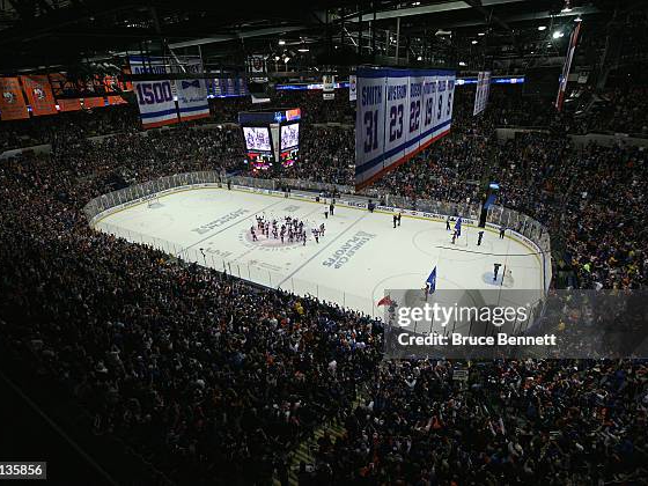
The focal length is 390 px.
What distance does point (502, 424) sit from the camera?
8.76m

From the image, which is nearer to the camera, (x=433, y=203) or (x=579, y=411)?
(x=579, y=411)

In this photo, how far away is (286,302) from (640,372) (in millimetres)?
11478

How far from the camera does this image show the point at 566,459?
7363 millimetres

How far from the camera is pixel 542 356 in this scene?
1290cm

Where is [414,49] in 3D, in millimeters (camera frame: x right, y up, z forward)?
(4289, 9157, 18258)

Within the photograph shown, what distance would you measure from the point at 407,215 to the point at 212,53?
17740 mm

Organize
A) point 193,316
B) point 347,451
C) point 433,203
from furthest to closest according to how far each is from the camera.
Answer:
point 433,203, point 193,316, point 347,451

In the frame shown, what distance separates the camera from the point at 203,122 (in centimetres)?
4920

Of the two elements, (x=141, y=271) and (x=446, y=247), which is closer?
(x=141, y=271)

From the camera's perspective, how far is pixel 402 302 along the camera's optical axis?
17.8 meters

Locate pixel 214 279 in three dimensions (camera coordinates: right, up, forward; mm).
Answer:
(-5080, -1692, 17861)

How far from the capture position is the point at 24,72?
61.2 ft

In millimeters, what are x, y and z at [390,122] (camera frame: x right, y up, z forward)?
(1106, 2013, 6428)

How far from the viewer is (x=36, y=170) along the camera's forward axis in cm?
3174

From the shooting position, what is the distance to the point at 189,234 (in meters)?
27.4

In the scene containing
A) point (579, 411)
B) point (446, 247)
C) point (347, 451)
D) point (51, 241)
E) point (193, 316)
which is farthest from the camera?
point (446, 247)

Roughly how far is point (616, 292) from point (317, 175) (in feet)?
90.5

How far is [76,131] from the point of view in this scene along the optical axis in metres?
39.7

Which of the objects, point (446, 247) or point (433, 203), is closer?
point (446, 247)

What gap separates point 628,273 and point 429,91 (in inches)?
484

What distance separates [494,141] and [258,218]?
845 inches

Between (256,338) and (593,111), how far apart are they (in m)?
30.3
